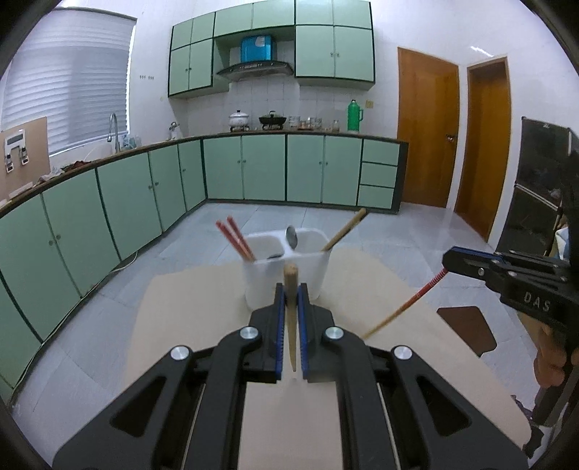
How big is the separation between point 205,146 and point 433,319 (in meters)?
2.476

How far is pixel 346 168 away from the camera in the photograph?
6.703 ft

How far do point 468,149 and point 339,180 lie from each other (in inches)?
74.65

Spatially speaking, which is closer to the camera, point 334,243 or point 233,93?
point 334,243

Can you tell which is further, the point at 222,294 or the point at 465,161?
the point at 465,161

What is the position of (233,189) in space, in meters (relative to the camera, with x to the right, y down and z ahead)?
(-0.642, -0.519, 2.366)

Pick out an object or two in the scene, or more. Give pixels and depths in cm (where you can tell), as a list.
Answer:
- plain wooden chopstick (291, 318)
- beige table (188, 325): 33.9 cm
- white two-compartment holder (264, 281): 33.7 cm
- spoon (291, 237): 35.7 cm

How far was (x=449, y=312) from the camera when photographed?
68.4 cm

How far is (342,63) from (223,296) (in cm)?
225.2

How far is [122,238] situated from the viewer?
123.6 centimetres

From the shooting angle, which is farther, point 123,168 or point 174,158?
point 174,158

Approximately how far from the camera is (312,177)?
215.2cm

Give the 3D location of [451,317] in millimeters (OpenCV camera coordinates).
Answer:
(619, 315, 657)

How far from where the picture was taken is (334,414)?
212 mm

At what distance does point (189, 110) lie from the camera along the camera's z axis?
2472mm

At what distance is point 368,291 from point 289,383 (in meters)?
0.247

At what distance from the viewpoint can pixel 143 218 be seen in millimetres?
1422

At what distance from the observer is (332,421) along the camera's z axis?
20.2cm
